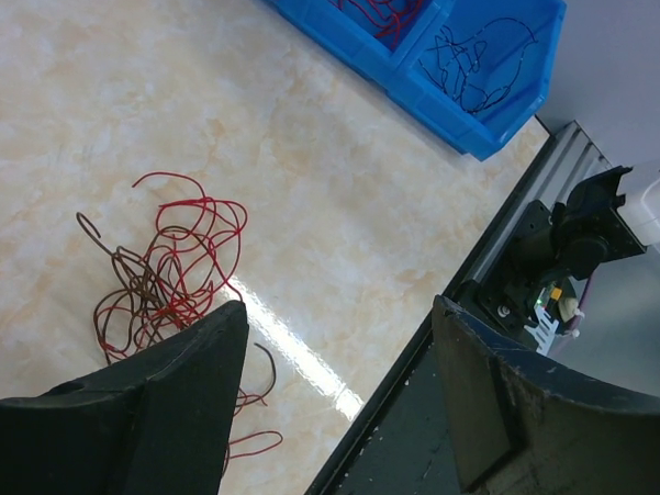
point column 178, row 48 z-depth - 411 mm
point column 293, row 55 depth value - 472 mm
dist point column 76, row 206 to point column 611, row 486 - 364 mm
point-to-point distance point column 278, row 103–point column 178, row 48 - 106 mm
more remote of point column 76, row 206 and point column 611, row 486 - Point column 76, row 206
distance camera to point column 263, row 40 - 459 mm
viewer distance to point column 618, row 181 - 398 mm
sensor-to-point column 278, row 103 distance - 442 mm
